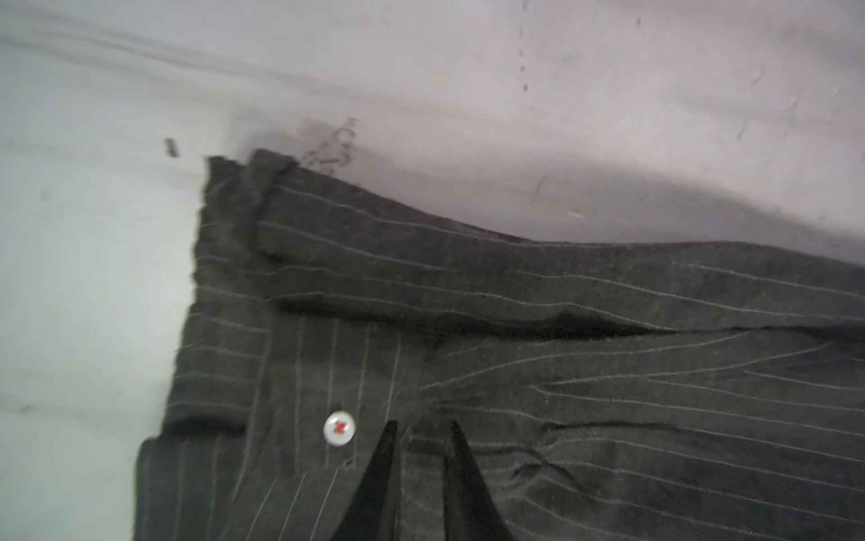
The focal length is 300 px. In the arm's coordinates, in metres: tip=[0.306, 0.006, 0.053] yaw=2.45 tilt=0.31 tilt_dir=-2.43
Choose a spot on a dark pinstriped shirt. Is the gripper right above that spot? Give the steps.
Dark pinstriped shirt: pixel (647, 380)
Spot straight below the gripper: (419, 399)
Error right in the image ≈ 0.091 m
Error up in the image ≈ 0.004 m
Image right, in the arm's axes = (cos(yaw), sin(yaw)) = (cos(2.45), sin(2.45)) = (-0.770, 0.638)
Image up, in the arm's axes = (-sin(yaw), cos(yaw)) = (-0.638, -0.770)
Move = error right × image right + error up × image up = 0.091 × (-0.770, 0.638) + 0.004 × (-0.638, -0.770) = (-0.073, 0.055) m
New position = tip + move = (0.306, 0.006) + (-0.073, 0.055) = (0.233, 0.061) m
Distance to move = √((-0.073)² + 0.055²) = 0.091 m
Lined up (within 0.02 m)? 0.091 ≥ 0.02, so no
